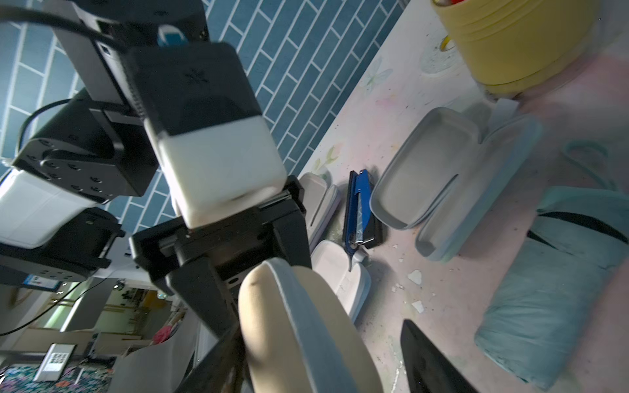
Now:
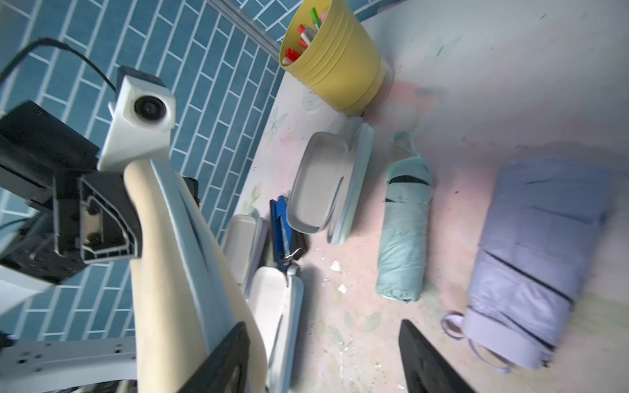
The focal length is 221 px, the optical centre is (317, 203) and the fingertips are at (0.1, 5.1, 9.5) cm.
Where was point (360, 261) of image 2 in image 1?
[454, 287]
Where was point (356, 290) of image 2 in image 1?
[439, 318]
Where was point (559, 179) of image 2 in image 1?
out of view
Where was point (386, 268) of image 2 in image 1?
[505, 327]
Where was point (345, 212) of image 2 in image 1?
[460, 230]
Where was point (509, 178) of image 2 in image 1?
out of view
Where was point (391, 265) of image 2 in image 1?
[517, 328]
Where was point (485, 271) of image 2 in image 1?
out of view
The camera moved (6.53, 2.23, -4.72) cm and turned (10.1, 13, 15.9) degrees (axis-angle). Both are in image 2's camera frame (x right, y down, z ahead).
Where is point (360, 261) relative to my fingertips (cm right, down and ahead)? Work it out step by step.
Match in image 1: (454, 287)
Lens distortion: small
With the camera's turn undone = (454, 287) rotated by (-10.1, -13, -15.9) degrees = (420, 288)
Shift in x = 420 - 360 = 60 px
Pixels from centre = 420 - 317 = 103 px
Depth = (focal length * move right - pixels from centre * move ahead) / shift = (221 * 6.53 - 103 * (-4.72)) / 60 = (1443.13 - (-486.16)) / 60 = 1929.29 / 60 = 32.2 cm
Right of the camera: about 6.3 cm
Down from the camera: about 7.8 cm
Offset = (right, down, depth) - fingertips = (6.3, 7.8, 32.2) - (0.1, 5.1, 9.5) = (6.2, 2.7, 22.7) cm
Between the fingers? no
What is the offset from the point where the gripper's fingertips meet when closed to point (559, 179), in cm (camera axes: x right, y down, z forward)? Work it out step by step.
Match in image 1: out of view, so can't triangulate
Depth by eye: about 17.4 cm
Right of the camera = (x - centre x) * depth / focal length = (559 - 317) * 17.4 / 221 = 19.1 cm
Down from the camera = (y - centre y) * depth / focal length = (179 - 203) * 17.4 / 221 = -1.9 cm
Offset = (right, down, depth) - fingertips = (19.1, -1.9, 17.4) - (0.1, 5.1, 9.5) = (19.0, -7.0, 7.9) cm
Between the fingers? no
